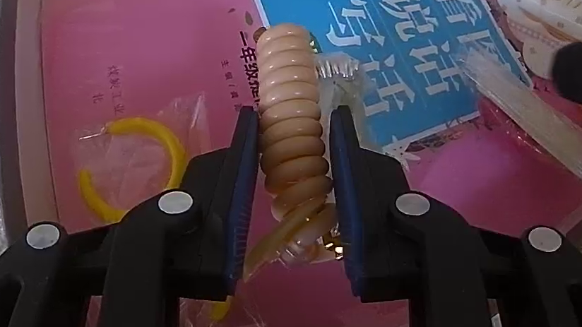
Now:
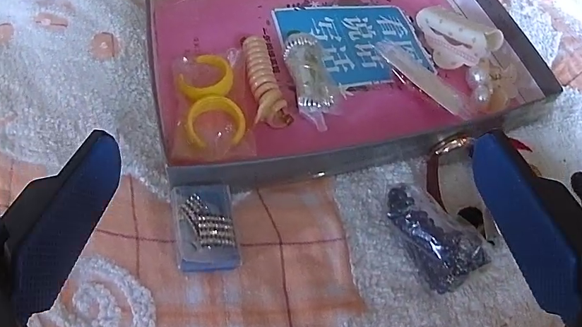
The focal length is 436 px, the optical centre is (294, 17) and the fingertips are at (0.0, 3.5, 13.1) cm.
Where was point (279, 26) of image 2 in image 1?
[270, 22]
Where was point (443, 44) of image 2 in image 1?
[541, 36]
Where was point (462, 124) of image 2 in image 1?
out of view
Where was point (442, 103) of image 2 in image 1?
[560, 156]
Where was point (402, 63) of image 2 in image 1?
[491, 78]
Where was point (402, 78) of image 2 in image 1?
[497, 112]
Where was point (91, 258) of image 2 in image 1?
out of view
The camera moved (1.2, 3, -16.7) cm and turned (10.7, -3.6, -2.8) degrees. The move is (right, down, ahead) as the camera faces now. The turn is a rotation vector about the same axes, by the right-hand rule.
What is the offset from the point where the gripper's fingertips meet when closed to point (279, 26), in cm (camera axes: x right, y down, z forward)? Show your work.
In image 1: (270, 22)
Lens distortion: small
Corrected for the turn = (270, 22) rotated by (-10.7, 3.6, 2.8) degrees = (295, 104)
Parallax in y = 104 − 26 = 78 px
Pixels from centre = 104 − 17 = 87 px
Depth = (focal length × move down − pixels from centre × move ahead) / parallax = (436 × 3 − 87 × (-16.7)) / 78 = (1308 − (-1452.9)) / 78 = 2760.9 / 78 = 35.4 cm
Right of the camera = (x − centre x) × depth / focal length = (279 − 294) × 35.4 / 436 = -1.2 cm
Down from the camera = (y − centre y) × depth / focal length = (26 − 17) × 35.4 / 436 = 0.7 cm
From the fingertips = (right, down, depth) − fingertips = (-1.2, 0.7, 35.4) − (0.0, 3.5, 13.1) = (-1.2, -2.8, 22.3) cm
Would closing now pinch that exact spot? no
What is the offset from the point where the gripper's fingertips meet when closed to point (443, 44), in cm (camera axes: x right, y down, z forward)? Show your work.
In image 1: (541, 36)
Lens distortion: too large to triangulate
Depth by eye ≈ 35.1 cm
Right of the camera ≈ 12.6 cm
Down from the camera ≈ 2.3 cm
From the fingertips = (right, down, depth) − fingertips = (12.6, 2.3, 35.1) − (0.0, 3.5, 13.1) = (12.6, -1.2, 22.0) cm
Would closing now pinch that exact spot? no
